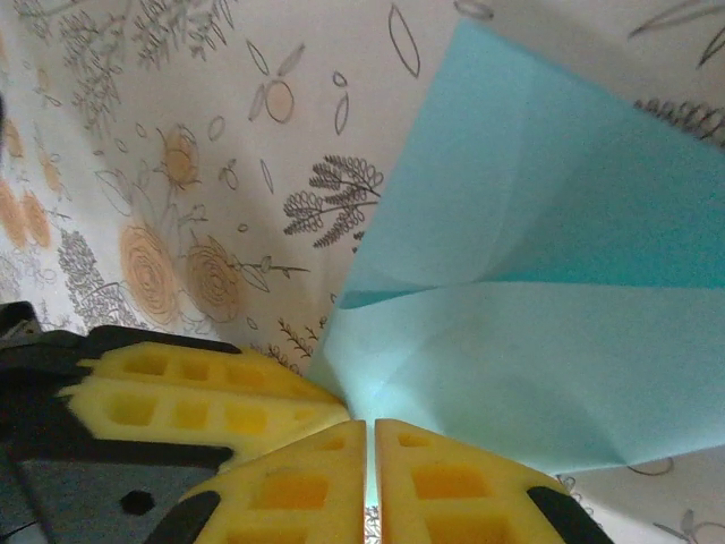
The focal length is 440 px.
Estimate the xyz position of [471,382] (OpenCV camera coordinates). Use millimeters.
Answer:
(22, 23, 91)

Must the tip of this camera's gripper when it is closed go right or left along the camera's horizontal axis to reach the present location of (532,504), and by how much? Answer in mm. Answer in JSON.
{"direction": "right", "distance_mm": 21}

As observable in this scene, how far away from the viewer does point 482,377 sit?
8.9cm

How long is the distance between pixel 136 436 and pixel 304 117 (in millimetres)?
75

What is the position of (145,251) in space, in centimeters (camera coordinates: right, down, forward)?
(-8.1, -0.8, 16.2)

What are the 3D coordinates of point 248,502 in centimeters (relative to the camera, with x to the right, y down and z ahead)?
(-1.6, 3.2, 6.1)

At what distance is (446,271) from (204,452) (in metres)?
0.060

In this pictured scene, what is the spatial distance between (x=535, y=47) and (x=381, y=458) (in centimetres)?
7.0

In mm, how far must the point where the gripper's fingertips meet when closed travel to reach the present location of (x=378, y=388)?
17

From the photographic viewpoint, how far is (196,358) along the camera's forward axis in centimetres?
11.8

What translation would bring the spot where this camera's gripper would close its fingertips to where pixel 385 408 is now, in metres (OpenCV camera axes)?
(0.004, -0.002, 0.016)

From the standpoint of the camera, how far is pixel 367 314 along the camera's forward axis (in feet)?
0.342

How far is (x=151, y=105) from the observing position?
0.438 ft

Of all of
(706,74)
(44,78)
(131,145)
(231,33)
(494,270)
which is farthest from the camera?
(44,78)

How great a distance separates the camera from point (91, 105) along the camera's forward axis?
15.6cm

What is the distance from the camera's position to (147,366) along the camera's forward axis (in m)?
0.112

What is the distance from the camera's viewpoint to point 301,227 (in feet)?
0.361

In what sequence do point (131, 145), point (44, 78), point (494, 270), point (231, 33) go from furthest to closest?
point (44, 78), point (131, 145), point (231, 33), point (494, 270)

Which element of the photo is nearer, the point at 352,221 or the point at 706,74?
the point at 706,74

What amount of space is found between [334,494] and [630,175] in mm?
63

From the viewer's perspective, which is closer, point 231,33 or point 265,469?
point 265,469

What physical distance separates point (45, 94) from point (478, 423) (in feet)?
0.660

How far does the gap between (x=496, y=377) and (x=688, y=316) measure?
0.112 feet

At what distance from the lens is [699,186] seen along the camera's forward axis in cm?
6.0

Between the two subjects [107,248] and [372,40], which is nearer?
[372,40]

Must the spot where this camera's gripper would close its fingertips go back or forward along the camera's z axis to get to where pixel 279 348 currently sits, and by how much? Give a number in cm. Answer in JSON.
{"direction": "forward", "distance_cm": 3.7}

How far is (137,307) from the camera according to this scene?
0.180 metres
